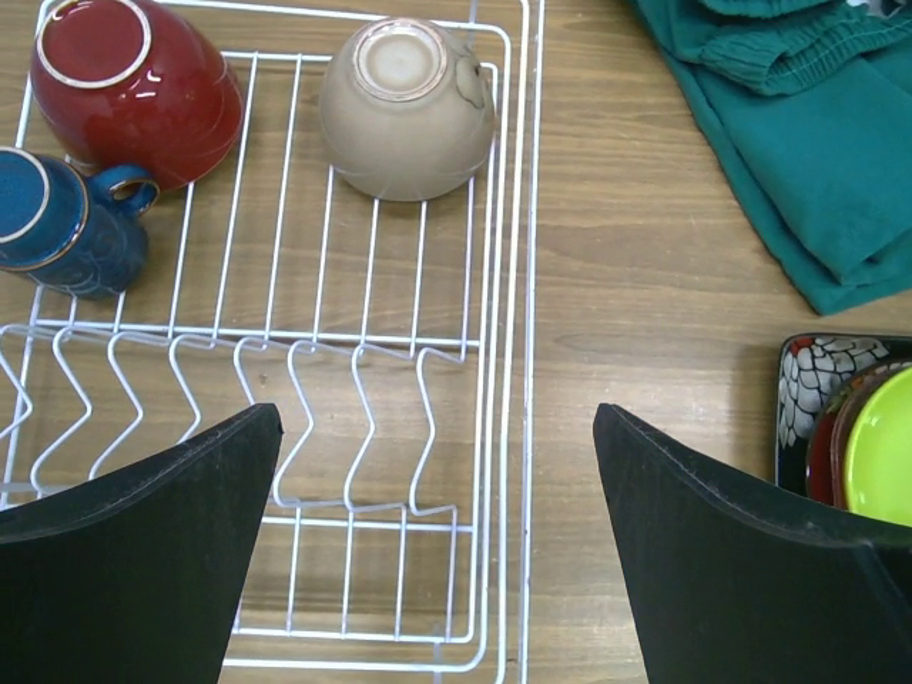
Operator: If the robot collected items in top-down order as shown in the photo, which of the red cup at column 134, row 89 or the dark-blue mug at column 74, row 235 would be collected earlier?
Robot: the red cup
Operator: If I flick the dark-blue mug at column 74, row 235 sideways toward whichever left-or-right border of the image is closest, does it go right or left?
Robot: left
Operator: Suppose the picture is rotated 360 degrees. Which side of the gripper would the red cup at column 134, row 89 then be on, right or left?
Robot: left
